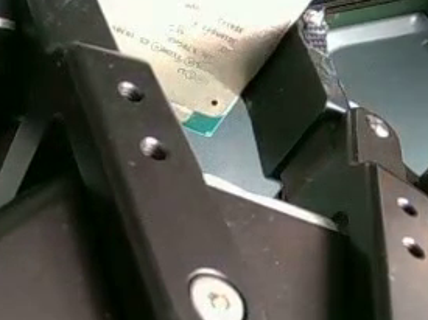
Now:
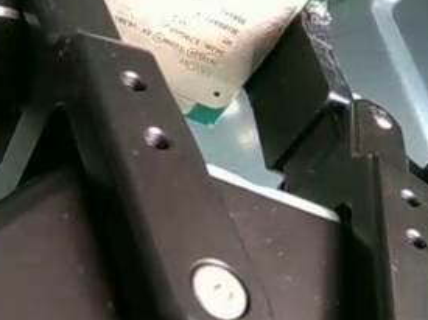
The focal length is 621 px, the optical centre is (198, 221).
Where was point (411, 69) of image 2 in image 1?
hidden
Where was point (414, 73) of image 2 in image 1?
hidden
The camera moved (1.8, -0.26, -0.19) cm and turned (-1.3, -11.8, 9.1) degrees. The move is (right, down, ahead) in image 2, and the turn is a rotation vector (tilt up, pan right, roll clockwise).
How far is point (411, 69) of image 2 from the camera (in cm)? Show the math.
In image 1: hidden, so can't triangulate
Estimated depth ~ 23.1 cm
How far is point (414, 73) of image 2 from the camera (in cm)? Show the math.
In image 1: hidden, so can't triangulate
Estimated depth ~ 22.9 cm
